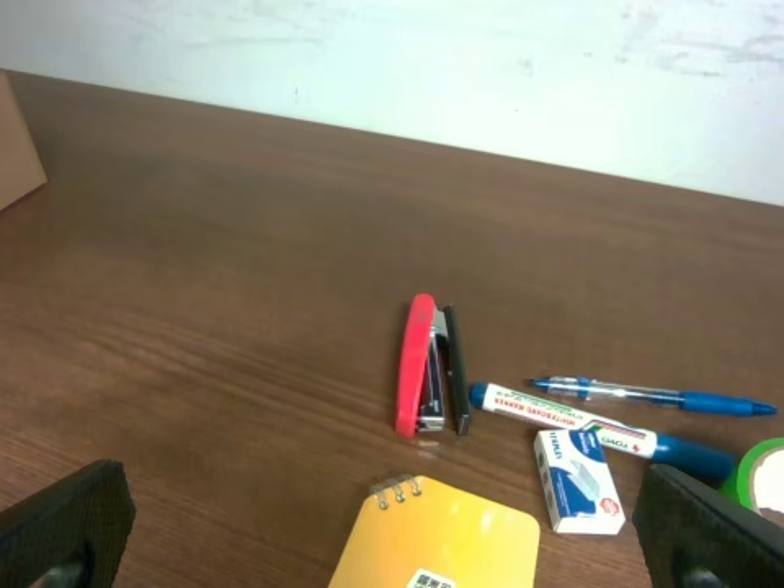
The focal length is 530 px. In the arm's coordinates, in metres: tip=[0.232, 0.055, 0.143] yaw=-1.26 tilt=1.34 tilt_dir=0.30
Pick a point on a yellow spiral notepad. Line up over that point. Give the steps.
Yellow spiral notepad: at (435, 538)
Spot straight below the gripper: below the picture
Offset right in the picture: about 0.028 m
Offset up in the picture: about 0.065 m
Picture right, in the arm's axes = (cos(yaw), sin(yaw)) = (cos(-1.26), sin(-1.26)) = (0.306, -0.952)
Picture up, in the arm's axes = (-sin(yaw), cos(yaw)) = (0.952, 0.306)
Move = offset right * picture right + offset up * picture up = 0.028 * (0.306, -0.952) + 0.065 * (0.952, 0.306) = (0.070, -0.007) m
Target = tip + move = (0.232, 0.055) + (0.070, -0.007) = (0.302, 0.048) m
Distance to move = sqrt(0.070^2 + (-0.007)^2) = 0.070 m
Lined up before the move (within 0.02 m)? 0.070 >= 0.02, so no
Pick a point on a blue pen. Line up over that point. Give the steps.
Blue pen: at (580, 389)
Spot straight below the gripper: below the picture
Offset right in the picture: about 0.123 m
Offset up in the picture: about 0.162 m
Picture right, in the arm's axes = (cos(yaw), sin(yaw)) = (cos(-1.26), sin(-1.26)) = (0.306, -0.952)
Picture up, in the arm's axes = (-sin(yaw), cos(yaw)) = (0.952, 0.306)
Move = offset right * picture right + offset up * picture up = 0.123 * (0.306, -0.952) + 0.162 * (0.952, 0.306) = (0.192, -0.068) m
Target = tip + move = (0.232, 0.055) + (0.192, -0.068) = (0.424, -0.013) m
Distance to move = sqrt(0.192^2 + (-0.068)^2) = 0.204 m
Lined up before the move (within 0.02 m)? 0.204 >= 0.02, so no
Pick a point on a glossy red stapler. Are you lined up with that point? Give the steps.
Glossy red stapler: at (432, 332)
Spot straight below the gripper: below the picture
Offset right in the picture: about 0.034 m
Offset up in the picture: about 0.194 m
Picture right, in the arm's axes = (cos(yaw), sin(yaw)) = (cos(-1.26), sin(-1.26)) = (0.306, -0.952)
Picture up, in the arm's axes = (-sin(yaw), cos(yaw)) = (0.952, 0.306)
Move = offset right * picture right + offset up * picture up = 0.034 * (0.306, -0.952) + 0.194 * (0.952, 0.306) = (0.195, 0.027) m
Target = tip + move = (0.232, 0.055) + (0.195, 0.027) = (0.427, 0.082) m
Distance to move = sqrt(0.195^2 + 0.027^2) = 0.197 m
Lined up (within 0.02 m)? 0.197 >= 0.02, so no
